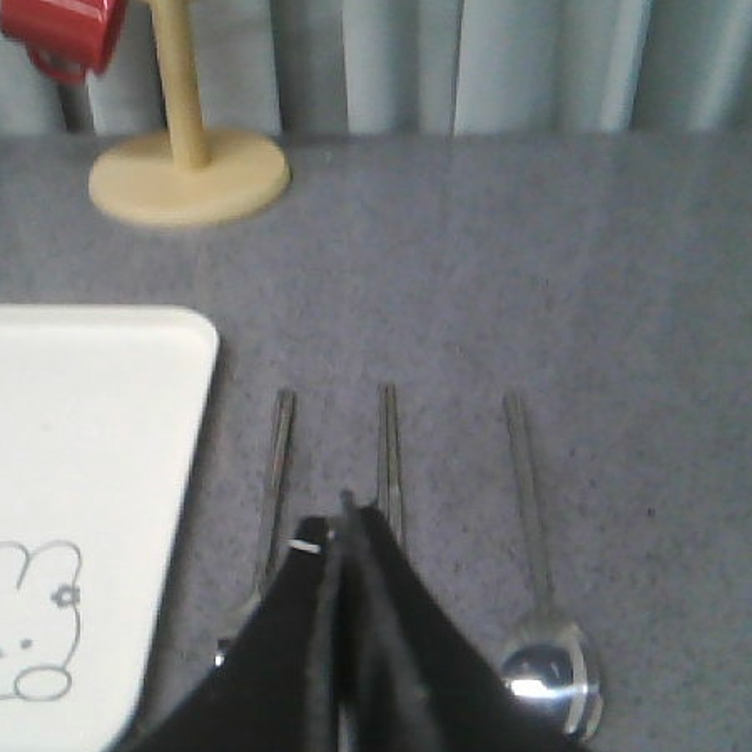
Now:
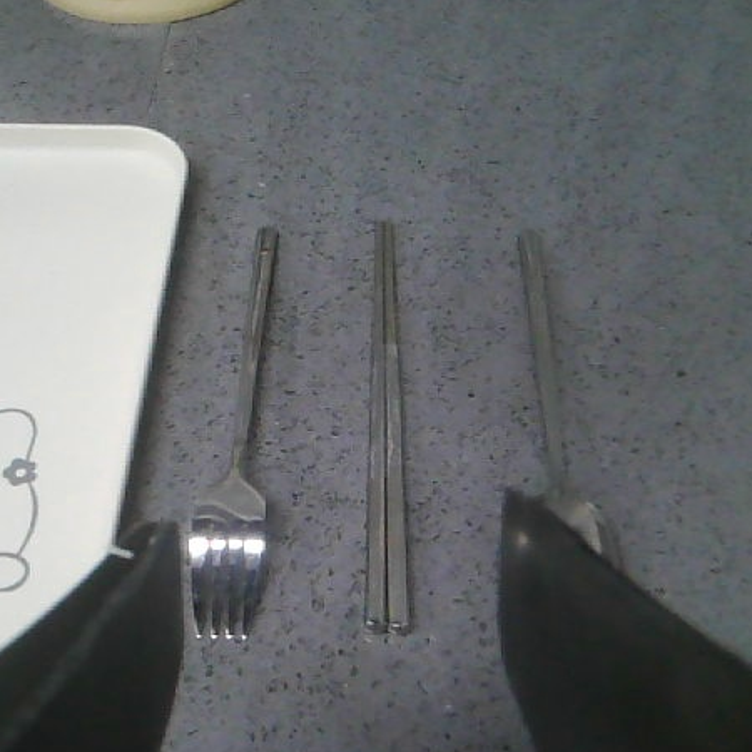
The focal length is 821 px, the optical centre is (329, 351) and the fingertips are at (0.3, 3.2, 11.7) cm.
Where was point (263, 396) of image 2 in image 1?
[281, 531]
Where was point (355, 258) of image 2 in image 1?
[362, 414]
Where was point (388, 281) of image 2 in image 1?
[391, 433]
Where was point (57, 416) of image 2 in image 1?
[100, 548]
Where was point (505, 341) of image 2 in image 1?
[494, 484]
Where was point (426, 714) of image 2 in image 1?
out of view
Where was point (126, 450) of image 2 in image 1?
[160, 578]
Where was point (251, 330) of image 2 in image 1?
[271, 474]
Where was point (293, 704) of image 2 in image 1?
out of view
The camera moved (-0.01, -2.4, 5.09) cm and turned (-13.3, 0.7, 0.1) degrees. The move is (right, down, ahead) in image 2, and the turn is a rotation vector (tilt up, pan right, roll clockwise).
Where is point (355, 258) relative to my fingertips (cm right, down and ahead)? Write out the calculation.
Match in image 1: (362, 414)
Lens distortion: small
Corrected for the turn = (362, 414) rotated by (13.3, -0.7, -0.1) degrees = (352, 222)
Parallax in y = 222 − 258 = -36 px
Pixels from centre = 222 − 351 = -129 px
Depth = (focal length × move down − pixels from centre × move ahead) / parallax = (821 × (-2.4) − (-129) × 5.09) / (-36) = (-1970.4 − (-656.61)) / (-36) = -1313.79 / (-36) = 36.5 cm
Right of the camera = (x − centre x) × depth / focal length = (355 − 329) × 36.5 / 821 = 1.2 cm
Down from the camera = (y − centre y) × depth / focal length = (258 − 351) × 36.5 / 821 = -4.1 cm
Offset = (right, down, depth) − fingertips = (1.2, -4.1, 36.5) − (0.3, 3.2, 11.7) = (0.9, -7.3, 24.8) cm
Between the fingers? no
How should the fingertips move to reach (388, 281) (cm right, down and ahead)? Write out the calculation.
Match in image 1: (391, 433)
Lens distortion: small
Corrected for the turn = (391, 433) rotated by (13.3, -0.7, -0.1) degrees = (381, 241)
Parallax in y = 241 − 281 = -40 px
Pixels from centre = 241 − 351 = -110 px
Depth = (focal length × move down − pixels from centre × move ahead) / parallax = (821 × (-2.4) − (-110) × 5.09) / (-40) = (-1970.4 − (-559.9)) / (-40) = -1410.5 / (-40) = 35.3 cm
Right of the camera = (x − centre x) × depth / focal length = (388 − 329) × 35.3 / 821 = 2.5 cm
Down from the camera = (y − centre y) × depth / focal length = (281 − 351) × 35.3 / 821 = -3.0 cm
Offset = (right, down, depth) − fingertips = (2.5, -3.0, 35.3) − (0.3, 3.2, 11.7) = (2.2, -6.2, 23.6) cm
Between the fingers? no
